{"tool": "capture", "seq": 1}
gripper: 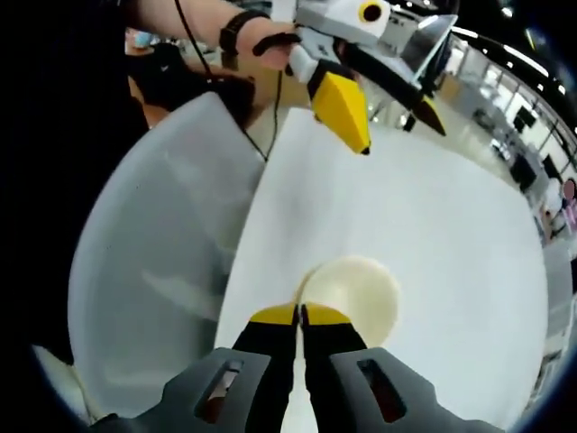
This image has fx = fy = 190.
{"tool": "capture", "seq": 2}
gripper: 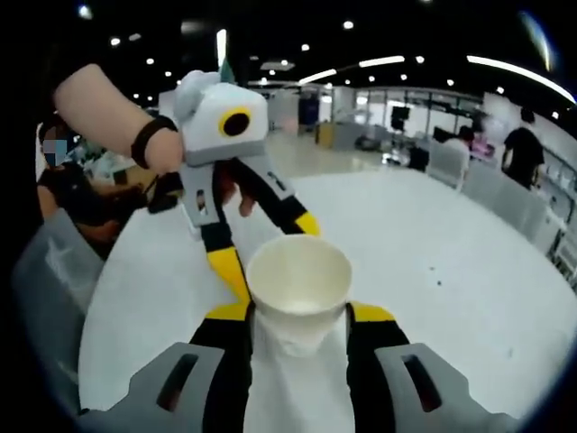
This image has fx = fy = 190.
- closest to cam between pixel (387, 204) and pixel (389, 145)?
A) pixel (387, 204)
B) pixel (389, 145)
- A
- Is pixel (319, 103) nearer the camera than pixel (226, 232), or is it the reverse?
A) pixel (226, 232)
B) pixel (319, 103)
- A
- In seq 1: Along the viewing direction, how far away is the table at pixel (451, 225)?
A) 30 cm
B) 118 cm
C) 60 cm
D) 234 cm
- A
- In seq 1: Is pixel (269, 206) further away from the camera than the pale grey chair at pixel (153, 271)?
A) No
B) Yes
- B
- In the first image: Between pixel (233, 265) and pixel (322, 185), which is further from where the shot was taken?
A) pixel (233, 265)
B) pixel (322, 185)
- B
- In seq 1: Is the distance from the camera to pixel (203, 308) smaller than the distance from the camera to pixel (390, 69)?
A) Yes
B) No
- B
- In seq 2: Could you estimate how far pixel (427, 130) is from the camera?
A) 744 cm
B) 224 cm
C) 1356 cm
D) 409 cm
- D
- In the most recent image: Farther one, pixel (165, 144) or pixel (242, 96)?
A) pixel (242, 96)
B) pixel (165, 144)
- B
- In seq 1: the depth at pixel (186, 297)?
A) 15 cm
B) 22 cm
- B
